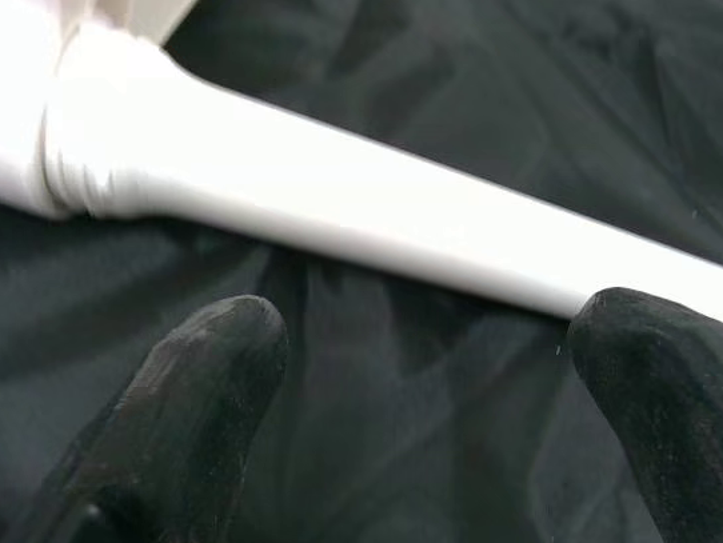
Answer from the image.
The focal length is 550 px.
How far back from the lens is the leg near (396, 211)?
about 15.1cm

Pixel (15, 284) is it farther from camera than pixel (666, 518)?
yes

Pixel (64, 58) is less than 20cm from camera, true?
yes

In this image, which is closer: pixel (60, 322) or pixel (268, 70)?
pixel (60, 322)

Could you estimate how far pixel (22, 319) is from the camera?
about 13.1cm

